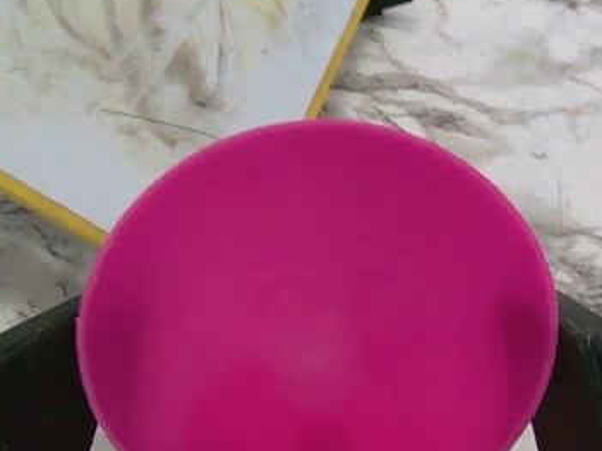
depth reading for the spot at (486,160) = 13.8 inches
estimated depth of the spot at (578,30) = 16.3 inches
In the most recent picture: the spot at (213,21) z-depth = 12.8 inches
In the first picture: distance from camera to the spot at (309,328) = 6.1 inches
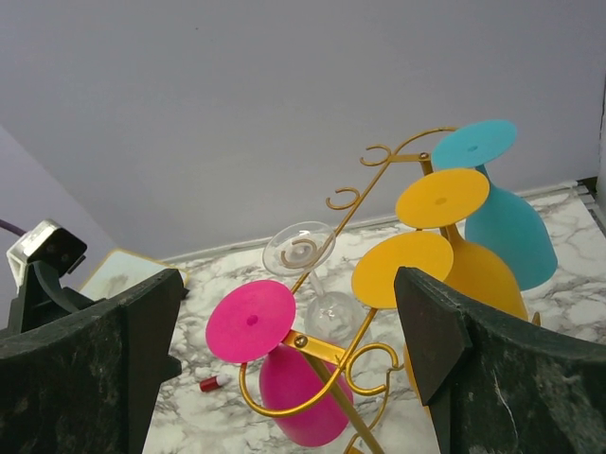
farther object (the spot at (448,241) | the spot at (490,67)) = the spot at (490,67)
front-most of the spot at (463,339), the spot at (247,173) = the spot at (463,339)
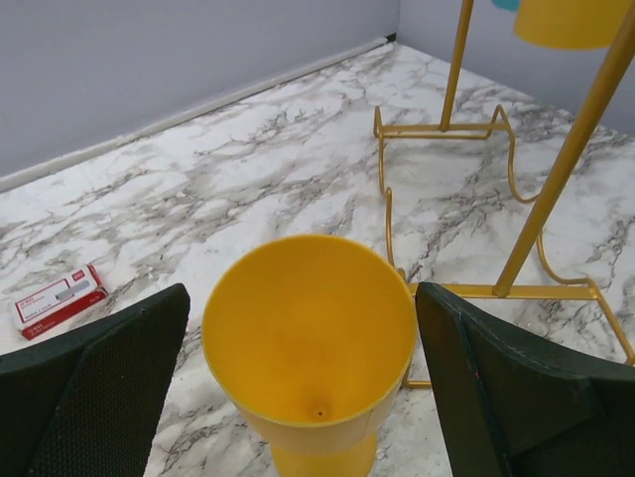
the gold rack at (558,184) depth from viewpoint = 8.4 inches
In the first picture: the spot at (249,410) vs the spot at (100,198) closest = the spot at (249,410)
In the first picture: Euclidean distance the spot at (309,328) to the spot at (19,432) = 2.6 inches
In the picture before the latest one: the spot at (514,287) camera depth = 12.3 inches
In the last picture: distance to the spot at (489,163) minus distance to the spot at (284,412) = 10.3 inches
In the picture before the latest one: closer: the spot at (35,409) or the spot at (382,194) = the spot at (35,409)
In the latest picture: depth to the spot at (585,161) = 18.8 inches
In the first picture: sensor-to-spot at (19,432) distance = 4.2 inches
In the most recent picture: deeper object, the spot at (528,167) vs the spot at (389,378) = the spot at (528,167)
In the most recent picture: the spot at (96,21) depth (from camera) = 18.2 inches
